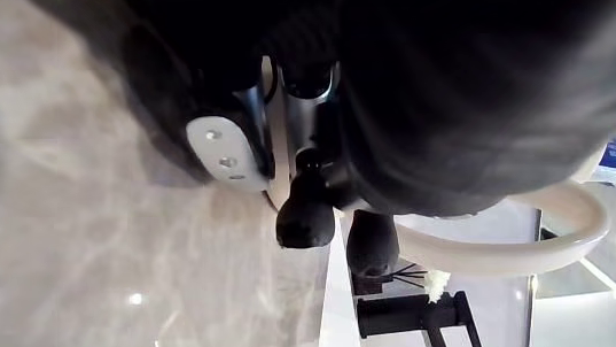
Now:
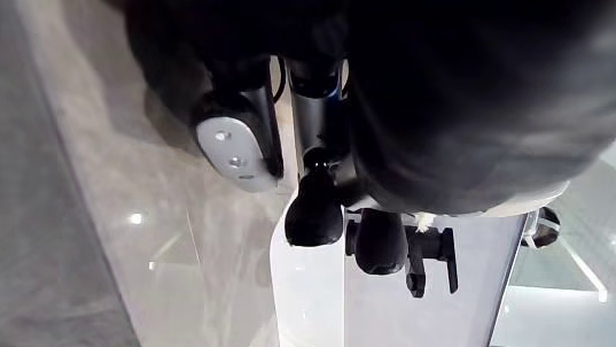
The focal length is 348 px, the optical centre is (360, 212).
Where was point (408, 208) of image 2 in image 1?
on the gripper
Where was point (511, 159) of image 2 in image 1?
on the gripper
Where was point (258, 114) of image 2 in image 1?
on the gripper
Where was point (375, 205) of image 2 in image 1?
on the gripper
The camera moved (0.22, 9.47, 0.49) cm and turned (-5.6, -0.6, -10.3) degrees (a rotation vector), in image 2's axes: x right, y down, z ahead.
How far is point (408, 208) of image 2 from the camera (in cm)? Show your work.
Match in image 1: it moves with the camera, so can't triangulate
Estimated depth ≈ 8.8 cm
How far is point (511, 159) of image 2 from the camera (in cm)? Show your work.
Match in image 1: it moves with the camera, so can't triangulate
Estimated depth ≈ 6.3 cm
